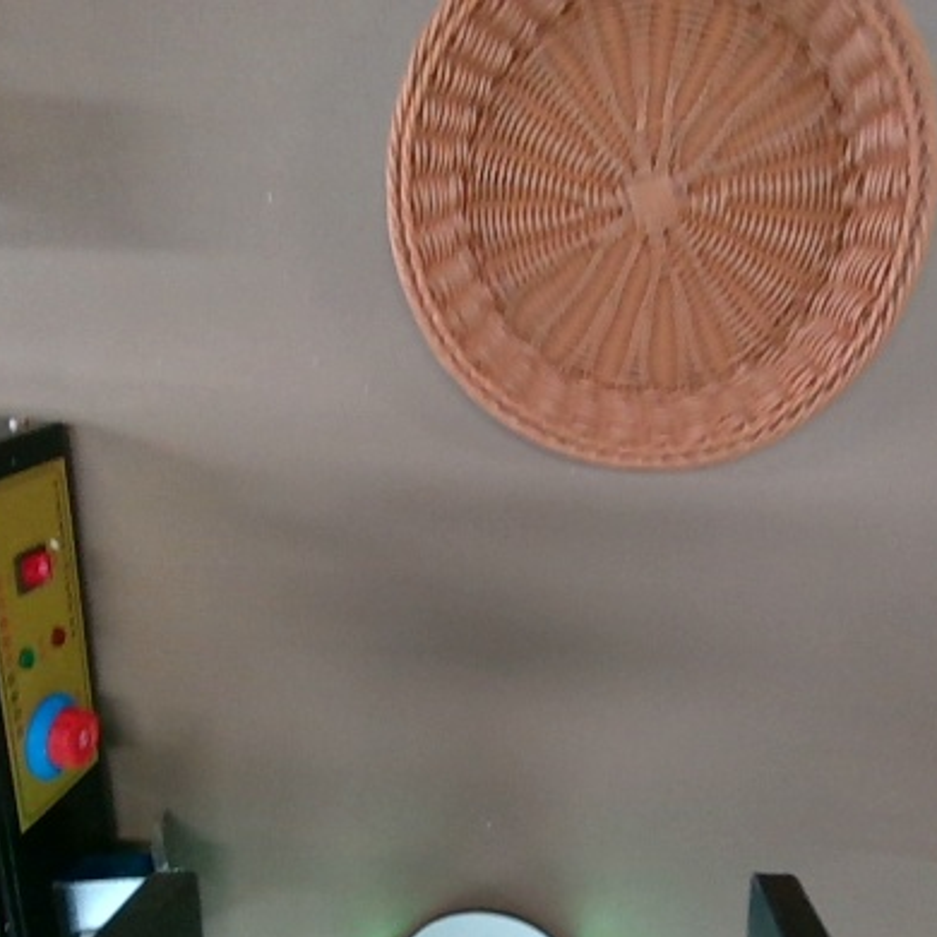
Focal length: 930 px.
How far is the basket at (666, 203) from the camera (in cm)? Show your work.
Real span ≈ 29.0 cm
Opposite edges: (392, 234), (928, 234)
Apparent span = 928 − 392 = 536 px
Depth = focal length × real span / apparent span = 930 × 29.0 / 536 = 50.3 cm
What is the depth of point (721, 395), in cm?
56.0
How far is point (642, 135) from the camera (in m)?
0.526
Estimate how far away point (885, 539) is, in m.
0.608
